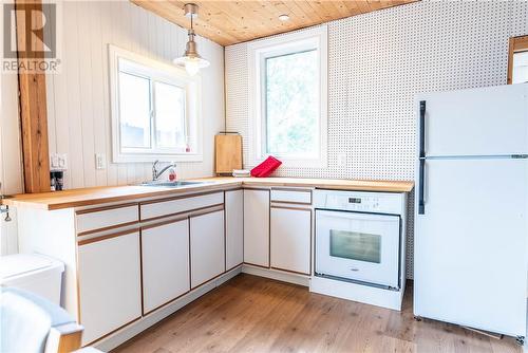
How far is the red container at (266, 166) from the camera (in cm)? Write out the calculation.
Endpoints: (252, 176), (277, 158)
Actual size: about 32.9 cm
Size in pixels = sqrt((277 - 252)^2 + (176 - 158)^2) = 31 px
Focal length: about 310 px
Depth = focal length * actual size / size in pixels = 310 * 32.9 / 31 = 329.0 cm
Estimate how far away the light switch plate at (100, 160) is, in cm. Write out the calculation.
Endpoints: (100, 153), (100, 169)
Actual size: about 12.6 cm
Size in pixels = 169 - 153 = 16 px
Depth = focal length * actual size / size in pixels = 310 * 12.6 / 16 = 244.1 cm
